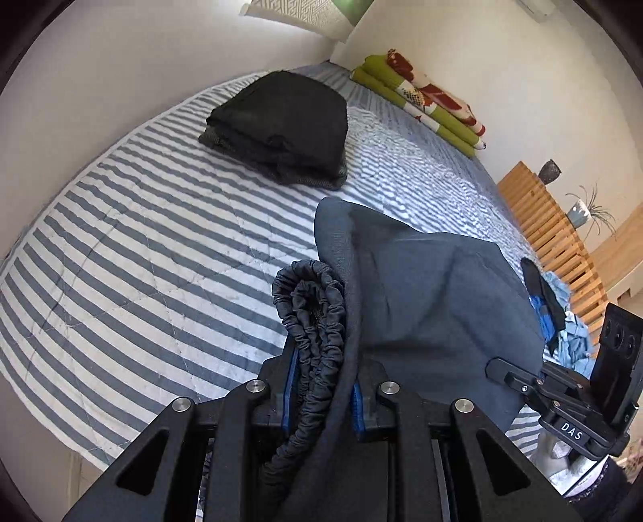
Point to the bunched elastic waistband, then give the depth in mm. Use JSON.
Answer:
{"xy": [318, 313], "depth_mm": 119}

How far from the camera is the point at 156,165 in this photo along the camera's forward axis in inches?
11.06

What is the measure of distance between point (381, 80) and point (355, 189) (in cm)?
133.4

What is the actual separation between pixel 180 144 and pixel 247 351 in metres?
0.336

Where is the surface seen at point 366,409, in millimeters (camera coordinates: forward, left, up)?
(70, -14, -43)

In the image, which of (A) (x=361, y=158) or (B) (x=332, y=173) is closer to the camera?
(B) (x=332, y=173)

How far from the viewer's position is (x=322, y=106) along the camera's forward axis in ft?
1.323

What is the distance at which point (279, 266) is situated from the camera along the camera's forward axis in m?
0.284

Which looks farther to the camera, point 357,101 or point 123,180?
point 357,101

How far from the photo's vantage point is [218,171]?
32.2cm

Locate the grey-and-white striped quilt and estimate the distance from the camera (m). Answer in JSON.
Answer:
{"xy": [161, 261], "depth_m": 0.224}

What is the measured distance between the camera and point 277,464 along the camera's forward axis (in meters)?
0.070

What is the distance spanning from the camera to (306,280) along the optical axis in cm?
12.4

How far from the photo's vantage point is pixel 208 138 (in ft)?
1.094

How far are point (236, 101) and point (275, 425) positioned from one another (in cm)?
42.5

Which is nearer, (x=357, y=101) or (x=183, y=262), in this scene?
(x=183, y=262)

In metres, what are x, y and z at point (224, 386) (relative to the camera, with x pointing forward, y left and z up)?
(0.194, 0.085, -0.099)

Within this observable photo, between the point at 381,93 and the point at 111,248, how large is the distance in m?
1.636

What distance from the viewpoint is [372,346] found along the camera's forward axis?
15.7 centimetres
